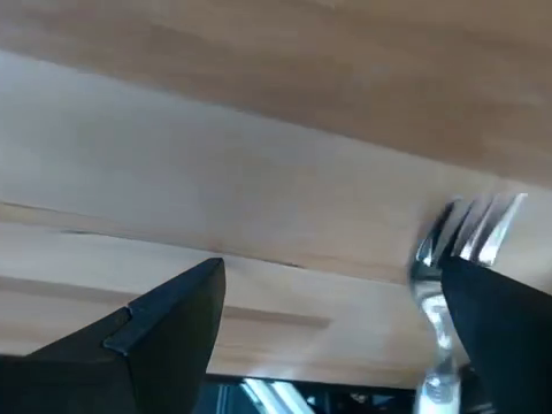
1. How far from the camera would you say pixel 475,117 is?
8cm
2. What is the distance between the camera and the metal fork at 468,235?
11cm
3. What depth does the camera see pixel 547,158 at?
9cm
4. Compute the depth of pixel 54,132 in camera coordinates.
9cm
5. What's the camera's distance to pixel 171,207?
11cm
